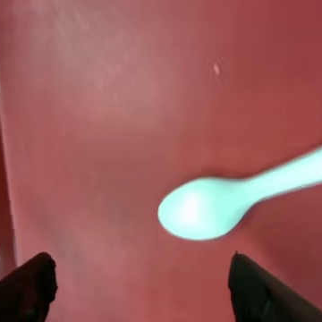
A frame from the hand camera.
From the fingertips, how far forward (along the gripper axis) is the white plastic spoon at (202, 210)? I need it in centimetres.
about 6.2 cm

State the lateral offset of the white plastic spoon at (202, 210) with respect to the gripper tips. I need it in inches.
1.3 in right

